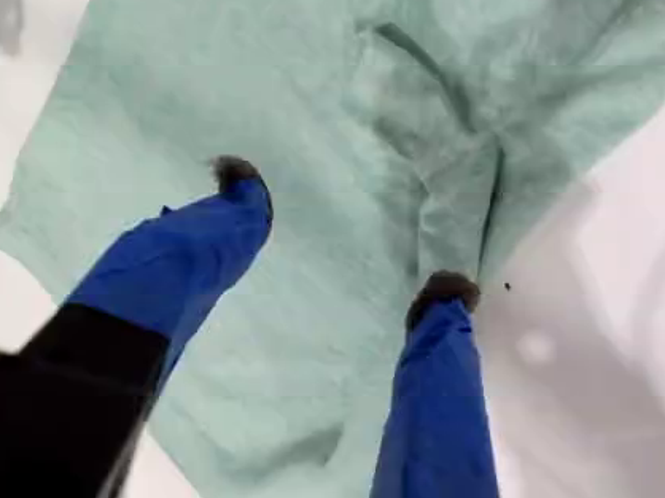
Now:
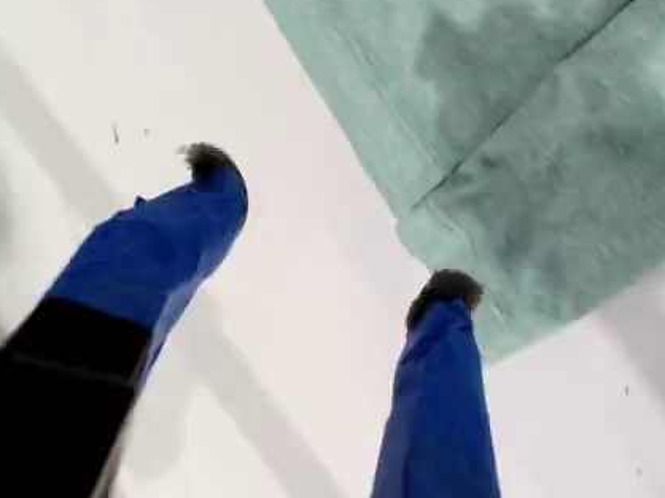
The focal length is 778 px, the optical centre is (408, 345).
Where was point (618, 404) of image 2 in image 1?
out of view
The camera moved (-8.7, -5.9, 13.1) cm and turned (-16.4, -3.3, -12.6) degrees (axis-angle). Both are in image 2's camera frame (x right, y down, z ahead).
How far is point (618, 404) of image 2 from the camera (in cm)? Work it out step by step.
Same point in image 1: out of view, so can't triangulate
Depth ≈ 23.1 cm
